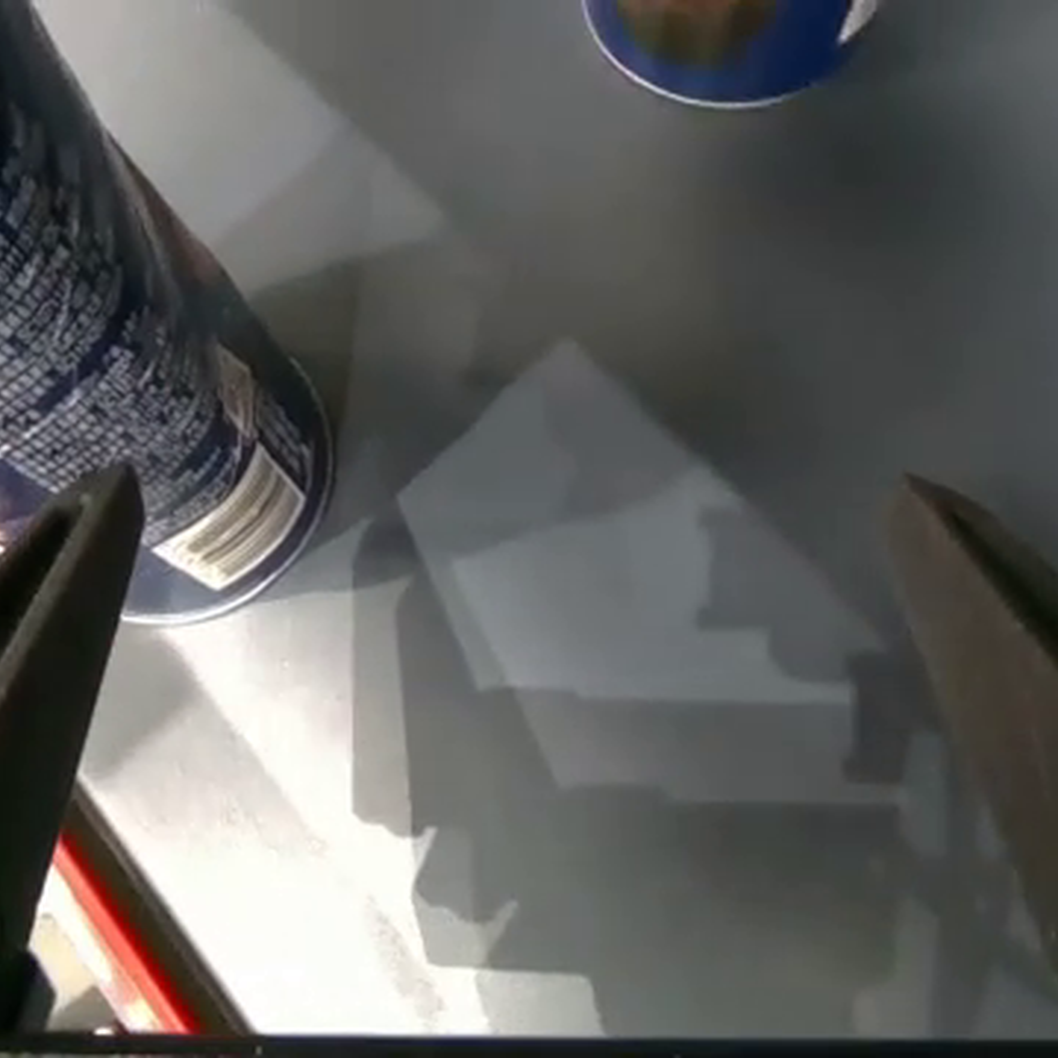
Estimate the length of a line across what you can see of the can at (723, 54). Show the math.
Real size ~ 5.6 cm
Edges: (606, 54), (847, 54)
Apparent size = 847 - 606 = 241 px
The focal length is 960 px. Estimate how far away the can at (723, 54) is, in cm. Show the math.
Depth = focal length * real size / apparent size = 960 * 5.6 / 241 = 22.3 cm
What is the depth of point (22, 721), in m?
0.09
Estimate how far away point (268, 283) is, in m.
0.24
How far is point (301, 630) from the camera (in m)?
0.21
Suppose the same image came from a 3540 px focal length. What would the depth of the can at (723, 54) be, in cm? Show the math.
Depth = focal length * real size / apparent size = 3540 * 5.6 / 241 = 82.3 cm
